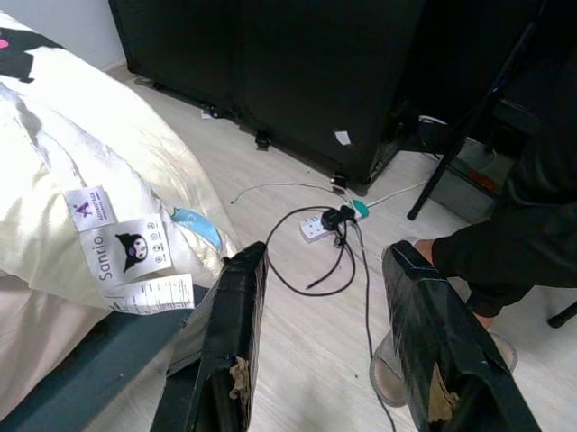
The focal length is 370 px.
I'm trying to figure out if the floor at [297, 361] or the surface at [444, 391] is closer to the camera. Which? The surface at [444, 391] is in front.
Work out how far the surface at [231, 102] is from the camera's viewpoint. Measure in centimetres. Its depth is about 105.4 centimetres.
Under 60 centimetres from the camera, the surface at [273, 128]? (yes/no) No.
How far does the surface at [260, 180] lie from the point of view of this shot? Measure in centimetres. Roughly 102.3 centimetres.
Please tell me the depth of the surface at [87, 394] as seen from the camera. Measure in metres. Looks like 0.566 metres.
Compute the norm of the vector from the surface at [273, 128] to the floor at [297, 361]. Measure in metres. Somewhere around 0.606 metres.
